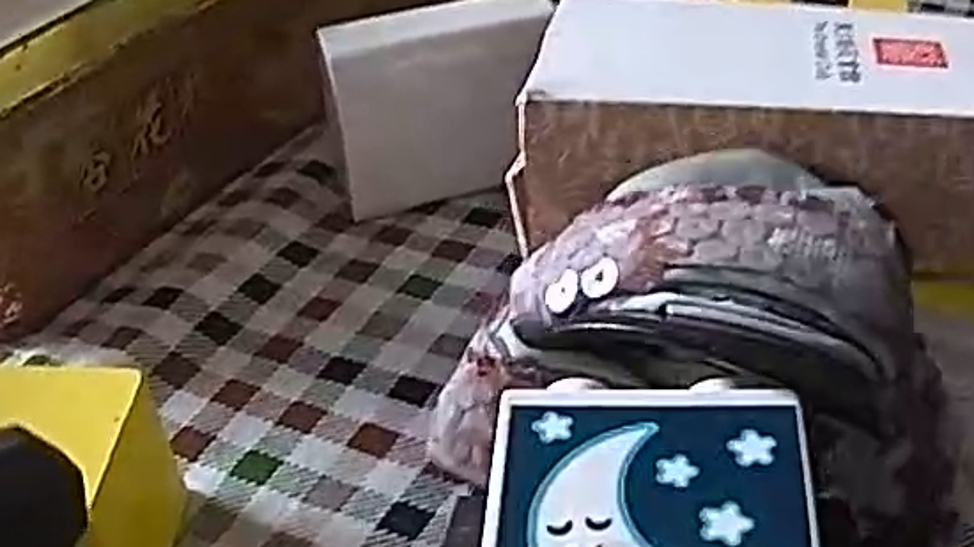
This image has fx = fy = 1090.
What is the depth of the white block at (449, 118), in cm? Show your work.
Physical size ≈ 3.8 cm
Edge pixels: (429, 7), (464, 195)
Size in pixels = √((464 − 429)² + (195 − 7)²) = 191 px
Depth = focal length × physical size ÷ size in pixels = 1090 × 3.8 ÷ 191 = 21.7 cm
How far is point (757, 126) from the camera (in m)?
0.146
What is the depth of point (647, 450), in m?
0.106
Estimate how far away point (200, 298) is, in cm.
18.9
